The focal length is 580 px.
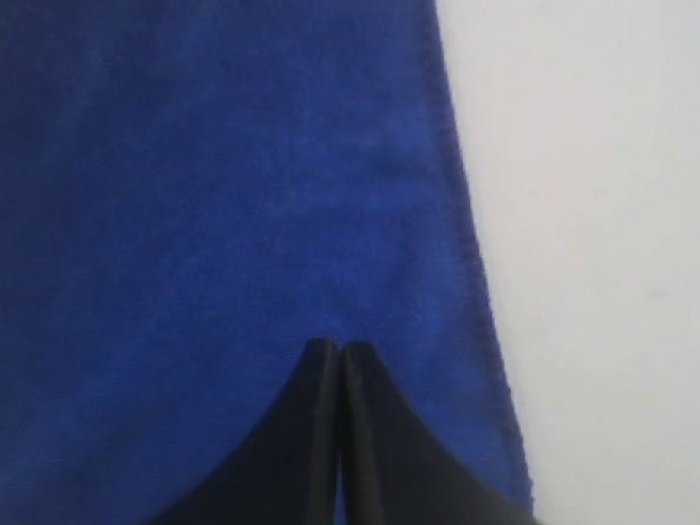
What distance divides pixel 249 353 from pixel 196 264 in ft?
0.103

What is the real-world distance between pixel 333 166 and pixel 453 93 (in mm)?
41

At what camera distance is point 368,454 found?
0.078 meters

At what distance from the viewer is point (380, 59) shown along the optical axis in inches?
6.55

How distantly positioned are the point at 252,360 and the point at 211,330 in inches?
0.60

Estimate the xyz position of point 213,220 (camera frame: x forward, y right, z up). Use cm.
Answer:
(17.5, -4.1, 1.3)

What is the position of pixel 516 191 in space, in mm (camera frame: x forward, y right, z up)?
(169, 48, 21)

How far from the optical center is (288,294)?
6.90 inches

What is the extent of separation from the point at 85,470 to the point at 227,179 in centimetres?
10.2

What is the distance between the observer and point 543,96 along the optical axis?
0.545 ft

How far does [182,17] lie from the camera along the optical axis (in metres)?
0.169

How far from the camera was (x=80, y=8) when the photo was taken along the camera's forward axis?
0.171 meters

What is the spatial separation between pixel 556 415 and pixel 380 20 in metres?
0.126

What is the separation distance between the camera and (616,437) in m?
0.175

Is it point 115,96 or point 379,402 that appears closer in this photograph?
point 379,402

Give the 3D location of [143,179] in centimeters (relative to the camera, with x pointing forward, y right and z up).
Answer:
(17.5, -6.3, 2.5)

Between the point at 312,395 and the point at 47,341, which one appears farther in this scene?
the point at 47,341

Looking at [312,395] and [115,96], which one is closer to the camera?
[312,395]

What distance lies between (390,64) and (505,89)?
0.034 meters

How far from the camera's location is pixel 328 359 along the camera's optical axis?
10.6cm

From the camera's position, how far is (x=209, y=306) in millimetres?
177
